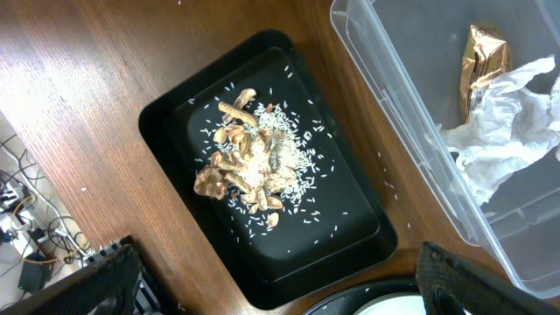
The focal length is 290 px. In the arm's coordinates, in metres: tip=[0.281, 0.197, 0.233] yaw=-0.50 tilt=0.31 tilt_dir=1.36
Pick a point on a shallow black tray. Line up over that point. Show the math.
Shallow black tray: at (281, 265)
Spot straight below the gripper: (298, 154)
Error right in the picture: about -0.019 m
Error up in the picture: about -0.146 m
Picture right, in the arm's axes = (cos(yaw), sin(yaw)) = (cos(-0.50), sin(-0.50)) = (0.878, -0.479)
Picture up, in the arm's axes = (-sin(yaw), cos(yaw)) = (0.479, 0.878)
Move = error right * picture right + error up * picture up = -0.019 * (0.878, -0.479) + (-0.146) * (0.479, 0.878) = (-0.087, -0.119) m
Goal = tip + move = (0.281, 0.197) + (-0.087, -0.119) = (0.194, 0.078) m
Length of the move = sqrt((-0.087)^2 + (-0.119)^2) = 0.147 m
Already lined up (within 0.02 m)? 0.147 >= 0.02, so no
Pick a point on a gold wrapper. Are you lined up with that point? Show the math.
Gold wrapper: at (486, 64)
Spot straight below the gripper: (298, 154)
Error right in the picture: about 0.180 m
Error up in the picture: about 0.095 m
Picture right, in the arm's axes = (cos(yaw), sin(yaw)) = (cos(-0.50), sin(-0.50)) = (0.878, -0.479)
Picture up, in the arm's axes = (-sin(yaw), cos(yaw)) = (0.479, 0.878)
Move = error right * picture right + error up * picture up = 0.180 * (0.878, -0.479) + 0.095 * (0.479, 0.878) = (0.204, -0.003) m
Goal = tip + move = (0.281, 0.197) + (0.204, -0.003) = (0.485, 0.194) m
Length of the move = sqrt(0.204^2 + (-0.003)^2) = 0.204 m
Lined up (within 0.02 m)? 0.204 >= 0.02, so no
